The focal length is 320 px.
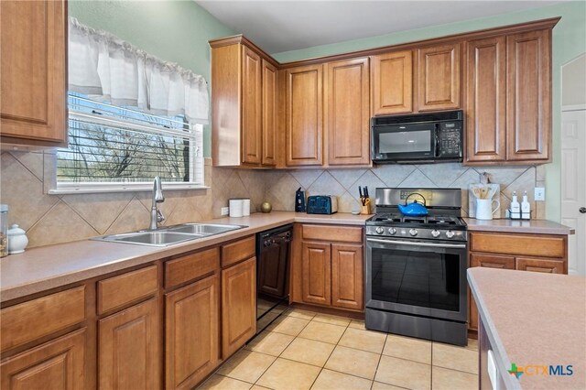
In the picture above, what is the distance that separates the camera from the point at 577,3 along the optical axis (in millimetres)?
2686

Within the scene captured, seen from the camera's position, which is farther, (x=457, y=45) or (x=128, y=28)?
(x=457, y=45)

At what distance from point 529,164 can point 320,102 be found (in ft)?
6.43

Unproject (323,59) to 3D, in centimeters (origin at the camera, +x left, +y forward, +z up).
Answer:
(-31, 317, 136)

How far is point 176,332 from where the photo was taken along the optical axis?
165 cm

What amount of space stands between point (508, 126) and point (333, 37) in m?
1.90

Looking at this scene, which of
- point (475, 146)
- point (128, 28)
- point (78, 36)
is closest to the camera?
point (78, 36)

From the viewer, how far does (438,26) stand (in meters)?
3.10

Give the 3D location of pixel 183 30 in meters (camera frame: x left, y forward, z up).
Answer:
(0.88, 2.55, 1.33)

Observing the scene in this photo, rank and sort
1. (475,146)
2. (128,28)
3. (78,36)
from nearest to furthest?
(78,36) → (128,28) → (475,146)

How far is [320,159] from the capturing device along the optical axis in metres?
3.24

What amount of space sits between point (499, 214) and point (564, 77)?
6.31 ft

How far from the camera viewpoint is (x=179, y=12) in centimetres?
252

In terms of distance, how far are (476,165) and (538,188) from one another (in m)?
0.59

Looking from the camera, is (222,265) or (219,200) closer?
(222,265)

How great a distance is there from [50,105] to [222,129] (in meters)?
1.57

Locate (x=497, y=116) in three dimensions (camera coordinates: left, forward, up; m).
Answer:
(-1.71, 2.64, 0.65)

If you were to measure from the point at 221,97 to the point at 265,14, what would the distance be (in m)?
0.87

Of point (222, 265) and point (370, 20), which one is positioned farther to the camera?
point (370, 20)

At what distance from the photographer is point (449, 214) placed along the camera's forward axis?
2998 millimetres

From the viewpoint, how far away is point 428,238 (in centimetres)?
250

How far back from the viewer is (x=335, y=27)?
3.14 meters

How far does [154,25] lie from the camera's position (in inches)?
89.8
